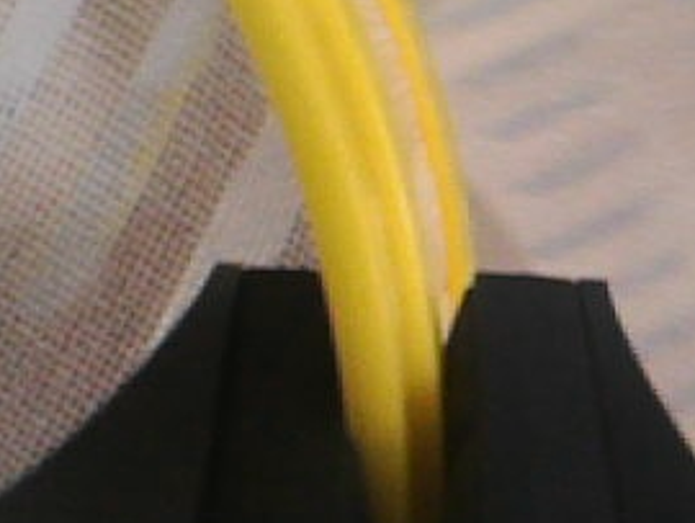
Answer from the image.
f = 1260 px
What is the depth value of the spot at pixel (510, 99) in meters? Roughly is fine. Just the number. -> 0.27
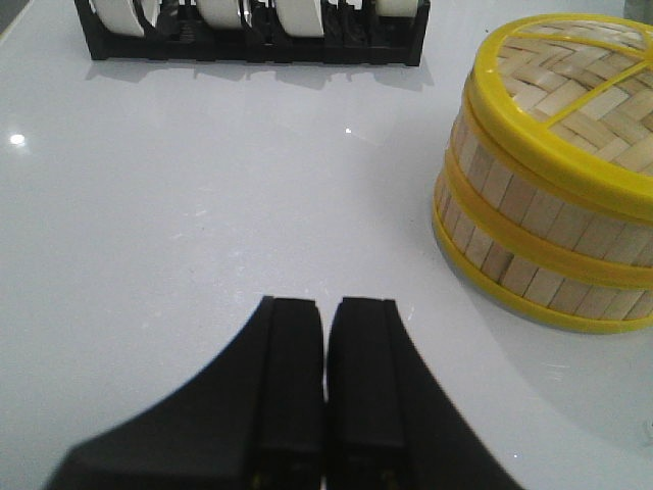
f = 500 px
What is the depth value of the rack @ (256, 42) in meters? Roughly is fine. Just the number. -> 0.60
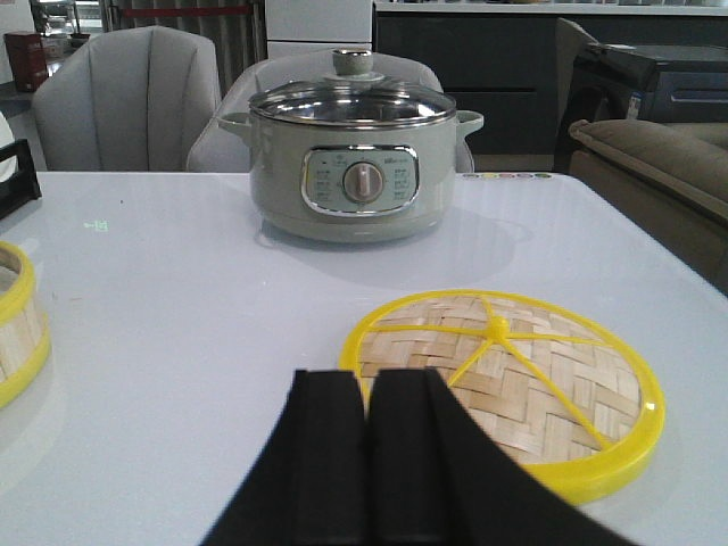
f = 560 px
What is the depth value of the woven yellow-rimmed lid @ (512, 387) in meters? Roughly is fine. Just the number. -> 0.36
